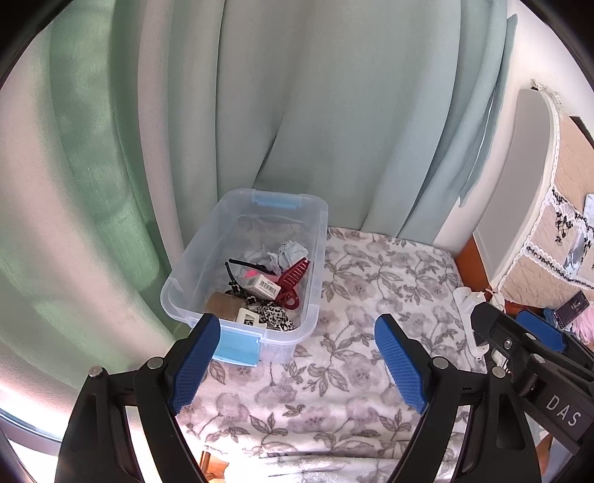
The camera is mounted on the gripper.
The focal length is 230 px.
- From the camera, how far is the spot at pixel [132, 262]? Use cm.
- 36.3 centimeters
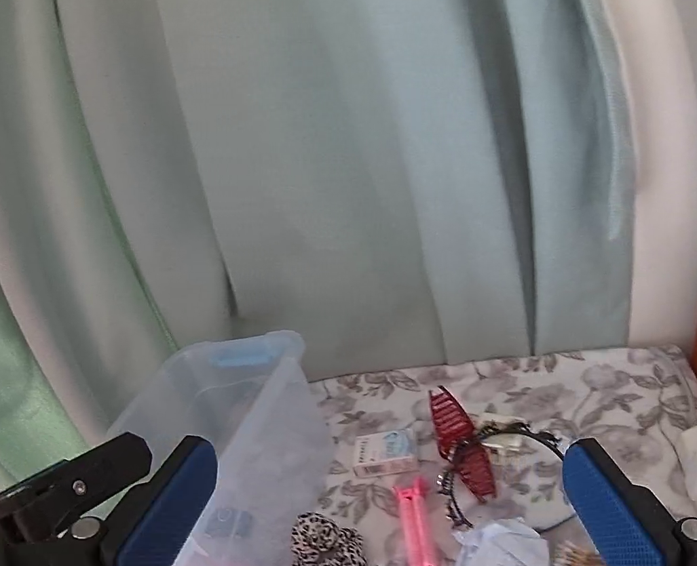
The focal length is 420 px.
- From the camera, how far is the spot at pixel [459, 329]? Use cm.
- 48.2 centimeters
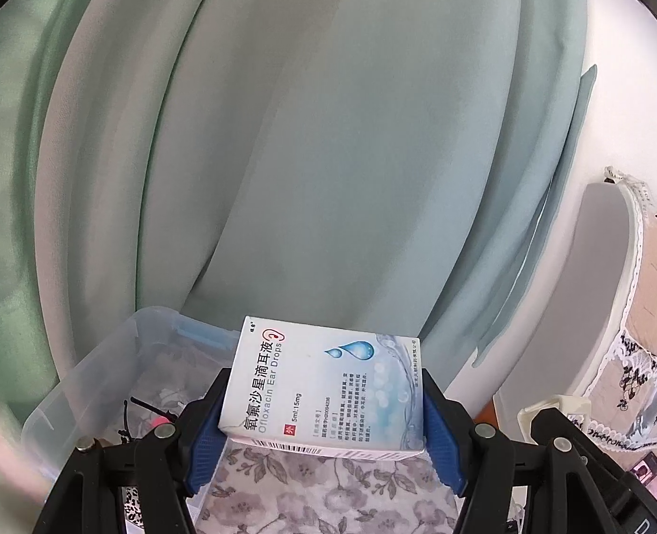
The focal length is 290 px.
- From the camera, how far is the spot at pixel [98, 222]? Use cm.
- 28.5 centimeters
